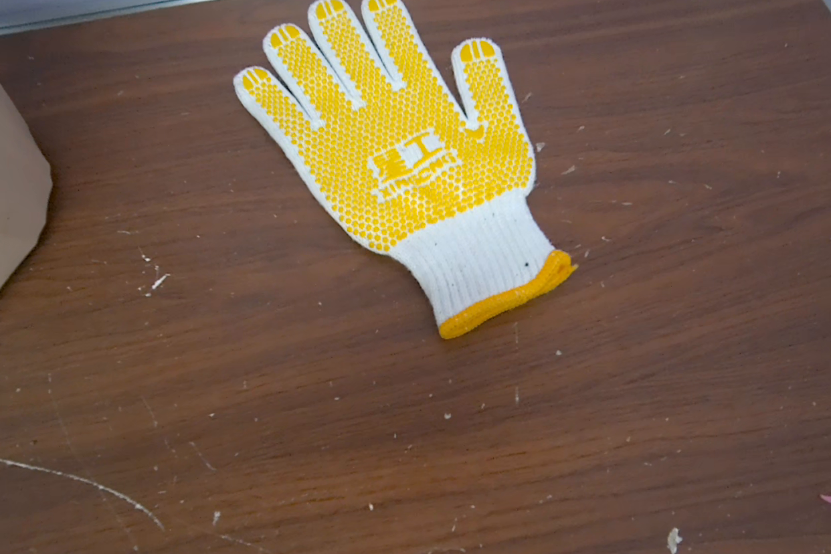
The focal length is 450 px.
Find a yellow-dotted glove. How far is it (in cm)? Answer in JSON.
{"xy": [418, 169], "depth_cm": 24.8}
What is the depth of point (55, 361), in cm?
22.3
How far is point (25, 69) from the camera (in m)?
0.28
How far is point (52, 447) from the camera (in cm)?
21.0
